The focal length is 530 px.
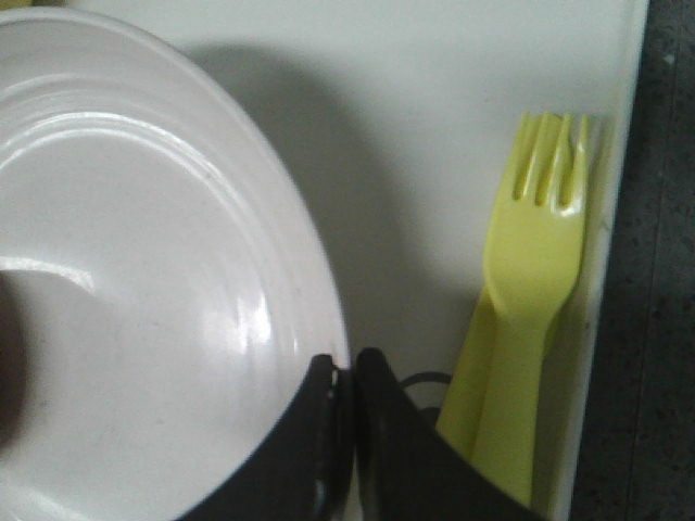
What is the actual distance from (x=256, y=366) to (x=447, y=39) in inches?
4.73

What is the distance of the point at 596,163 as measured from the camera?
14.8cm

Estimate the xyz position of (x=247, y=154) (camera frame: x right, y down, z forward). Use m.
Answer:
(-0.027, -0.026, 0.148)

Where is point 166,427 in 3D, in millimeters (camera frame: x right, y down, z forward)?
(-53, 54, 161)

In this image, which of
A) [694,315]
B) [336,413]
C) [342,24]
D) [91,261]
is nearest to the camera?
[336,413]

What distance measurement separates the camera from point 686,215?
0.495 feet

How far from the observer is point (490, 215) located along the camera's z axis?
0.163m

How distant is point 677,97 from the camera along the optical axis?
6.16 inches

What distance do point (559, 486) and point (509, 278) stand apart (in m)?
0.054

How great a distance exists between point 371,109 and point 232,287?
0.076m

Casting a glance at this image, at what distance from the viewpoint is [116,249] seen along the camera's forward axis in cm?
16.5

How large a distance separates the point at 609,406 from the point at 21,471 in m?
0.179

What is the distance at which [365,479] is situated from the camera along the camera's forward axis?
0.096 meters

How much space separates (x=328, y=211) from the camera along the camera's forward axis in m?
0.180

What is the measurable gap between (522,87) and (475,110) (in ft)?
0.050

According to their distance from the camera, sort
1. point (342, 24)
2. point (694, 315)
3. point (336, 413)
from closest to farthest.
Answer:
1. point (336, 413)
2. point (694, 315)
3. point (342, 24)

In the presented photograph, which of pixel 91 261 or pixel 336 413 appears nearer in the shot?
pixel 336 413

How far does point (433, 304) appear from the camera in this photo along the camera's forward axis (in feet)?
0.537

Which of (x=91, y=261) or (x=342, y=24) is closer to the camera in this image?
(x=91, y=261)

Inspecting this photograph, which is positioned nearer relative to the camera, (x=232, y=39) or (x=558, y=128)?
(x=558, y=128)

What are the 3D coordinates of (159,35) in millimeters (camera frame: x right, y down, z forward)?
(-74, -85, 215)

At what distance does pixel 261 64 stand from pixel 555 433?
6.09 inches

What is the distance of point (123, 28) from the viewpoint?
13.9 centimetres
